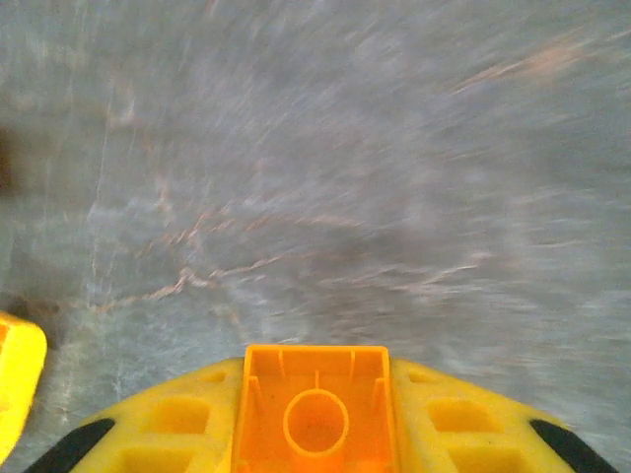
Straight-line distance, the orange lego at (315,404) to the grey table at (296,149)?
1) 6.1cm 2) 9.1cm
2
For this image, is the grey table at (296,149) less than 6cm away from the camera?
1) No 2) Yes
1
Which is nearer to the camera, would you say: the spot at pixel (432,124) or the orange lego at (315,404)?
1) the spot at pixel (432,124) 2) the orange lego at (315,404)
2
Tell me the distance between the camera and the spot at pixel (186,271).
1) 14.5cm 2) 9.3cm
1
